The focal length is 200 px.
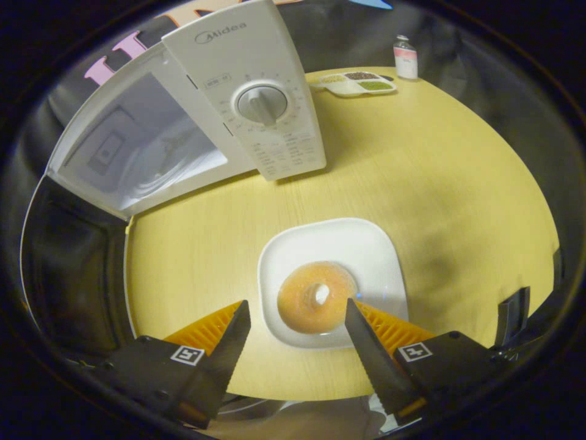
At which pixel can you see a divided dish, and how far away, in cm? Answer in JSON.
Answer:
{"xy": [355, 84], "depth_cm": 30.8}

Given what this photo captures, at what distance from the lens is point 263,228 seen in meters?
0.235

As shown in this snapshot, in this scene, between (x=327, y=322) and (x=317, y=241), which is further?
(x=317, y=241)

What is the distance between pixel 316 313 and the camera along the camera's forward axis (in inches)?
6.01

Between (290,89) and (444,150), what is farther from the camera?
(444,150)

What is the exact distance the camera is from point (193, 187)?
276mm

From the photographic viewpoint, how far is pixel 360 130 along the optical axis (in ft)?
0.850

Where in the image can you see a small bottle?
(406, 57)

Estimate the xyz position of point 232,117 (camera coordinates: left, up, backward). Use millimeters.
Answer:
(55, 105, -147)

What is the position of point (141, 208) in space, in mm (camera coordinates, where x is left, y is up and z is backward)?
(292, 28, -292)

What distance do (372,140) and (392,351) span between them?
11.06 inches

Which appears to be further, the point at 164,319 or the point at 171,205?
the point at 171,205

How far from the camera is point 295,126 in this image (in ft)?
0.549

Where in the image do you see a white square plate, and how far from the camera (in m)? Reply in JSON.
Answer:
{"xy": [359, 253], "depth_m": 0.185}

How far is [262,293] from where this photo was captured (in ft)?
0.639

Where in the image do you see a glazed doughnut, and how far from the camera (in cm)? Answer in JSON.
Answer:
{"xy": [317, 304], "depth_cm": 16.1}

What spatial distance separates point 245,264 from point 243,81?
0.214 m

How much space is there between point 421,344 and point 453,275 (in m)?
0.138

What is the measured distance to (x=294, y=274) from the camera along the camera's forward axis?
177 millimetres

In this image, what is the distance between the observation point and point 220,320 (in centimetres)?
10.3

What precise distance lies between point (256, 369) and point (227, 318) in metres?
0.136
